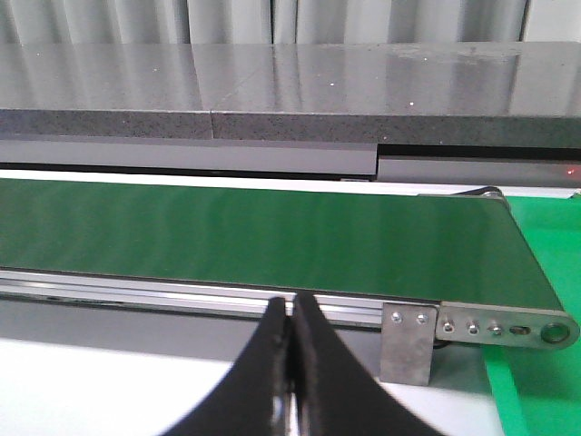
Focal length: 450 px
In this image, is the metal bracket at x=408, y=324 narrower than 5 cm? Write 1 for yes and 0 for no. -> 1
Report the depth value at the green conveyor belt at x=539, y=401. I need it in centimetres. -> The depth is 29.9 cm.
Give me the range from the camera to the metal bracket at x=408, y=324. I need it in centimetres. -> Somewhere near 29.3 cm.
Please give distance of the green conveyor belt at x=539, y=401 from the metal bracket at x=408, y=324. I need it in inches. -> I get 4.1 in.
